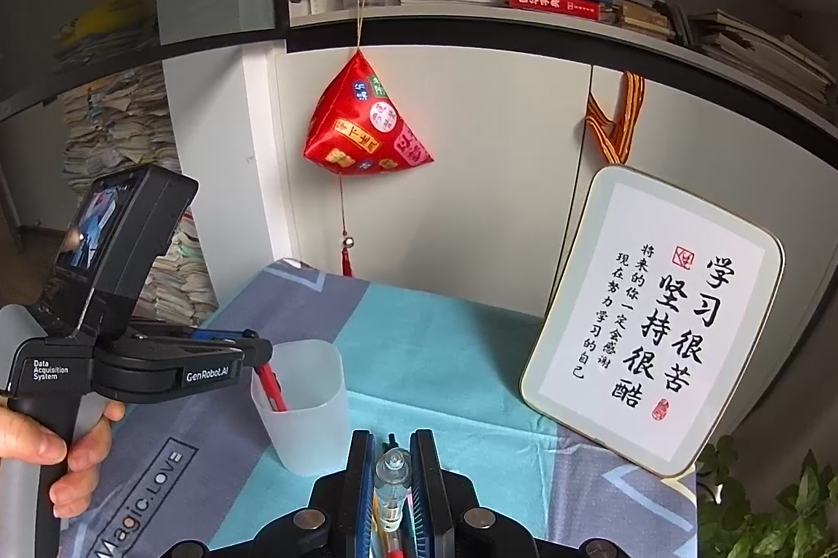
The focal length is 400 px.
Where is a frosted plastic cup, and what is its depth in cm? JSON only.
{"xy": [309, 435], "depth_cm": 28.1}
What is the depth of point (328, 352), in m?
0.307
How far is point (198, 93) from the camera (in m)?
0.591
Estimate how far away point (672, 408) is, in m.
0.287
